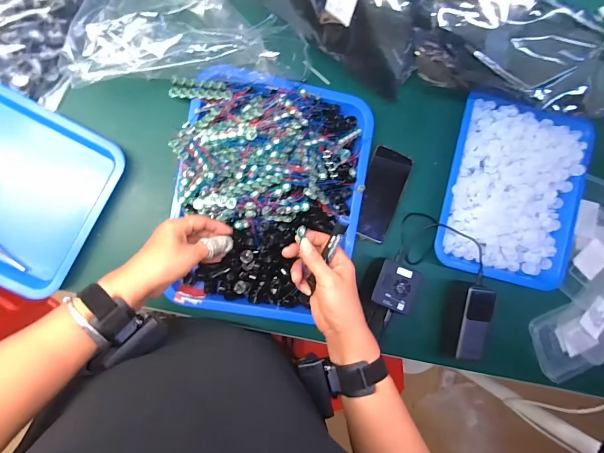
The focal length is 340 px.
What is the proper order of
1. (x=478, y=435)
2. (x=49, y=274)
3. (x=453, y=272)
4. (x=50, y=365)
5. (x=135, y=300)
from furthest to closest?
(x=478, y=435)
(x=453, y=272)
(x=49, y=274)
(x=135, y=300)
(x=50, y=365)

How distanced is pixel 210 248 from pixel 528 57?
2.175 ft

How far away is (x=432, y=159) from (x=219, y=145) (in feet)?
1.24

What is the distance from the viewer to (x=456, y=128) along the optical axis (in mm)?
628

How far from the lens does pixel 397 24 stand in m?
0.62

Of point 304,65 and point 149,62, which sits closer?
point 149,62

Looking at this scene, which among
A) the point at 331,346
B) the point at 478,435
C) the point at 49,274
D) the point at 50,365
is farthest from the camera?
the point at 478,435

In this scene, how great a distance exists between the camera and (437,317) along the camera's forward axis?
2.136ft

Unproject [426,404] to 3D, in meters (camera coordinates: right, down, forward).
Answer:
(0.474, 0.688, 1.378)

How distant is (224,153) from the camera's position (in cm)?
49.0

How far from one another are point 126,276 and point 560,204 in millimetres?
730

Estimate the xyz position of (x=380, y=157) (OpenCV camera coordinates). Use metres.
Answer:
(0.138, -0.125, 0.634)

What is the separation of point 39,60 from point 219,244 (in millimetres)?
392

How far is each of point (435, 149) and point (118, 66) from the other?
0.53m

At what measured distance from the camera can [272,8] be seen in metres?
0.51

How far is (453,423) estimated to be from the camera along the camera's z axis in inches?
53.31

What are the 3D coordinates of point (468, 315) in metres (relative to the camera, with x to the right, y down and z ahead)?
(0.275, 0.149, 0.606)

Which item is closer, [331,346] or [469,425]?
[331,346]

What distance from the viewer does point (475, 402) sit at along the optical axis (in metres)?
1.32

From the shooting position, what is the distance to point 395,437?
1.219 feet

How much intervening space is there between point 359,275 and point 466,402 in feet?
3.39

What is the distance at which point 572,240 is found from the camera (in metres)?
0.67

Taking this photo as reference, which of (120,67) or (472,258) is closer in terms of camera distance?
(120,67)
